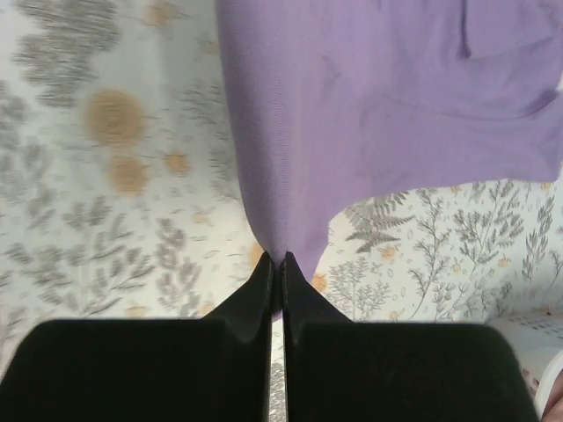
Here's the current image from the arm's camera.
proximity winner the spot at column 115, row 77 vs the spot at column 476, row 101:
the spot at column 115, row 77
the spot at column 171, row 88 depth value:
0.255 metres
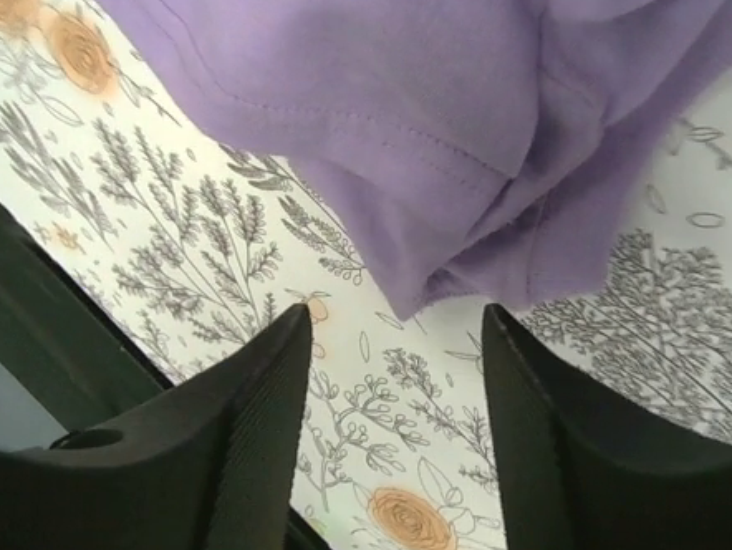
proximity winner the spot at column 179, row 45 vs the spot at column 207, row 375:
the spot at column 207, row 375
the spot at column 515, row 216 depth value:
0.151 metres
